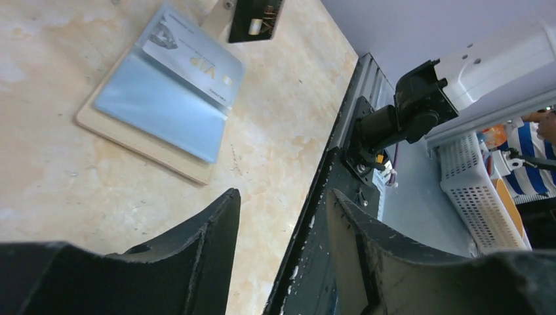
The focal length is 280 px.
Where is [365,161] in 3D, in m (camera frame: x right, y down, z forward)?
(0.128, 0.005, 0.438)

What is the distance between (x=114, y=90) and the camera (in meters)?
0.204

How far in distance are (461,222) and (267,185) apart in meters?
0.687

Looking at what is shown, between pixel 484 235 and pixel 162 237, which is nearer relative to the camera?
pixel 162 237

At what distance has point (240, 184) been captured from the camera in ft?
0.887

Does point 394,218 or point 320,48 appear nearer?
point 394,218

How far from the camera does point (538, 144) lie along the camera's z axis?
4.023 ft

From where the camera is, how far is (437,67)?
384mm

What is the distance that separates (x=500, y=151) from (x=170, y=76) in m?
1.465

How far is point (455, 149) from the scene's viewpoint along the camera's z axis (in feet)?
2.476

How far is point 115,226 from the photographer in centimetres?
18.3

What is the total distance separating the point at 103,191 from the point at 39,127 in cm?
5.3

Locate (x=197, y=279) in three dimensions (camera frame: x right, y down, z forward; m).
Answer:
(-0.022, 0.031, 0.072)

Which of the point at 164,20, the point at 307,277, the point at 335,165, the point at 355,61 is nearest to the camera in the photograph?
the point at 164,20

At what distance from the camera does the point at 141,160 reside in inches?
8.29

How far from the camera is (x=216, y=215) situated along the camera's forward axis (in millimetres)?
102

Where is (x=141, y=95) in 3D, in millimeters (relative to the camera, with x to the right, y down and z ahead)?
(-109, -48, 217)

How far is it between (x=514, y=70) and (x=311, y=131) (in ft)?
0.823

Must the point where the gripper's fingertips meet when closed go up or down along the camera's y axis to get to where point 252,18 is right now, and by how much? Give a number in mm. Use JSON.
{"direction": "up", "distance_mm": 117}

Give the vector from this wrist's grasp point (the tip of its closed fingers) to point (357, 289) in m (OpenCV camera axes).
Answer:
(0.022, 0.020, -0.065)

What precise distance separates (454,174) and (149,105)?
2.360 feet

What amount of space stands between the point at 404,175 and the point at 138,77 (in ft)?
1.678

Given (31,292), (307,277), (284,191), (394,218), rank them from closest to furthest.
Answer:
1. (31,292)
2. (307,277)
3. (284,191)
4. (394,218)

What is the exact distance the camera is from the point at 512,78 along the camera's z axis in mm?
336

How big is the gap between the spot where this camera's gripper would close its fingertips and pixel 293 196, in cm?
17.0

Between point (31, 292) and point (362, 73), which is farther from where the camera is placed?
point (362, 73)

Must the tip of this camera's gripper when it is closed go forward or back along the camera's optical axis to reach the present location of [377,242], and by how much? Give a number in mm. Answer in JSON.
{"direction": "back", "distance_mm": 72}
